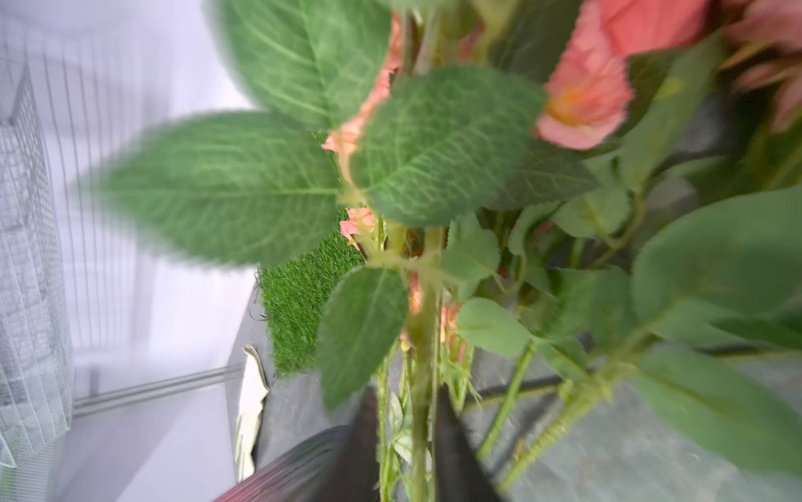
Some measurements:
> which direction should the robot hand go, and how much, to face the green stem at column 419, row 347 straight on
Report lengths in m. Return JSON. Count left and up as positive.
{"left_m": -0.006, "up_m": 0.012}
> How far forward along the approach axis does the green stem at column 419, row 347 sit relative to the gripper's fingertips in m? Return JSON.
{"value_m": 0.013}
